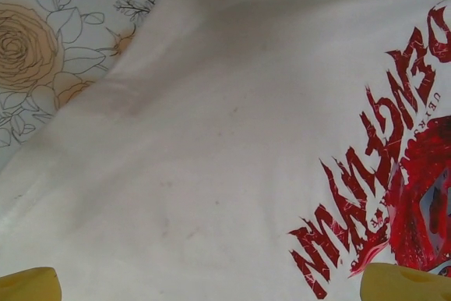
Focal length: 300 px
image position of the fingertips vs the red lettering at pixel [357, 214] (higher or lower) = lower
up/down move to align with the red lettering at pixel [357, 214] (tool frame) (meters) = down by 0.065
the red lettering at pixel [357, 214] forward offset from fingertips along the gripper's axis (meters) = 0.129
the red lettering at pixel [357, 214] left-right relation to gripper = right
